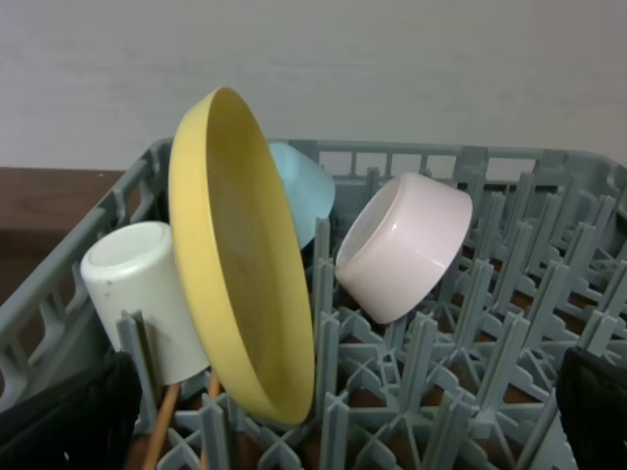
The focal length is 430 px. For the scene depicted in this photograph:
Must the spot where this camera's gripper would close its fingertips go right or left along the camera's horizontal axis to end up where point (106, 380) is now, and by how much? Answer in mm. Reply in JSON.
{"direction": "left", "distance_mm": 47}

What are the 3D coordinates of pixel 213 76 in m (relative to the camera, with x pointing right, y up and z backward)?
(-0.128, 0.204, -0.552)

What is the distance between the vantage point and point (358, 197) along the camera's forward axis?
0.470 metres

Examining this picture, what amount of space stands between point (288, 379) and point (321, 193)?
0.150m

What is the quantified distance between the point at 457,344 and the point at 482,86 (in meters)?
0.394

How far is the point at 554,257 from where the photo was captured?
408mm

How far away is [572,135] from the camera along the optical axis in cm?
58.7

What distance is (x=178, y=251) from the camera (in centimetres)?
16.1

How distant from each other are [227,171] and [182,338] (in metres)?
0.105

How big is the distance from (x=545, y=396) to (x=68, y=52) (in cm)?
62.6

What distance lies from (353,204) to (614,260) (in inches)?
10.69

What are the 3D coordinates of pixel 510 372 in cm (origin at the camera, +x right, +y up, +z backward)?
(11.6, -8.1, -24.2)

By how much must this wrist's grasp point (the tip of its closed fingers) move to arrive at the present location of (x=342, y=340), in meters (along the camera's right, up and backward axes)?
(0.017, -0.046, -0.229)

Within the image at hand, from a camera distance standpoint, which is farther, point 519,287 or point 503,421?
point 519,287

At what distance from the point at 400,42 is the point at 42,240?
0.467 meters

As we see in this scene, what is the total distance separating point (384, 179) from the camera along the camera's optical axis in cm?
46.6

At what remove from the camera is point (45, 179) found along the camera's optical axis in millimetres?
582

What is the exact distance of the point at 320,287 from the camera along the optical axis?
276 millimetres

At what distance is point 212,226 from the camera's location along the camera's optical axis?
15.9cm

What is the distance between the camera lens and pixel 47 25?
52.5 cm

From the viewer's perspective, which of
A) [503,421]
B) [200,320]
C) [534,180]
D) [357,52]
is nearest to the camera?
[200,320]

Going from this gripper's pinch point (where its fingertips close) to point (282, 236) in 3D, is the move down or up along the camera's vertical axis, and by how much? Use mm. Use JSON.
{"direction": "up", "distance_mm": 33}

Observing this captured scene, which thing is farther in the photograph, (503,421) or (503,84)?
(503,84)

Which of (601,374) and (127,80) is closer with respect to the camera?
(601,374)

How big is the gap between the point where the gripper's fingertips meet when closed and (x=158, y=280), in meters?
0.176

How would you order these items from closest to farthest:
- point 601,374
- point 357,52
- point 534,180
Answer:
point 601,374 < point 534,180 < point 357,52

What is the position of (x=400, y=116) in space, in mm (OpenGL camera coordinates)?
(120, 163, -576)
